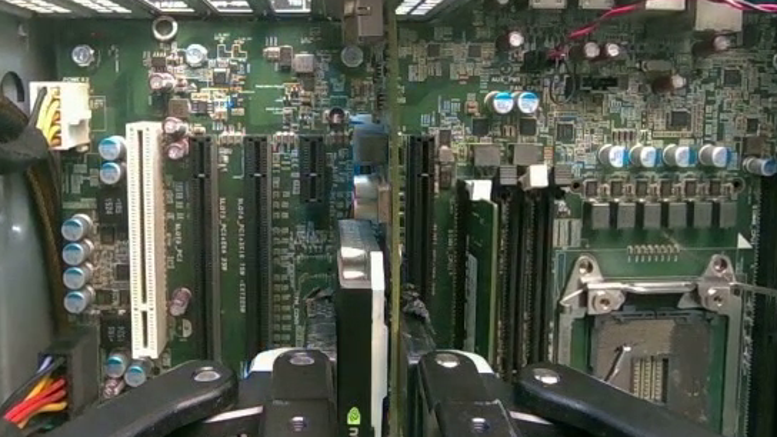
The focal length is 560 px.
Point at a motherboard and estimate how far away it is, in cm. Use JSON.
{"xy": [580, 182], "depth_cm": 22.0}
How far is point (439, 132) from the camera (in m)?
0.216
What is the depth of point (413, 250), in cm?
21.6
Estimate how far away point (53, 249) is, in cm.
20.8
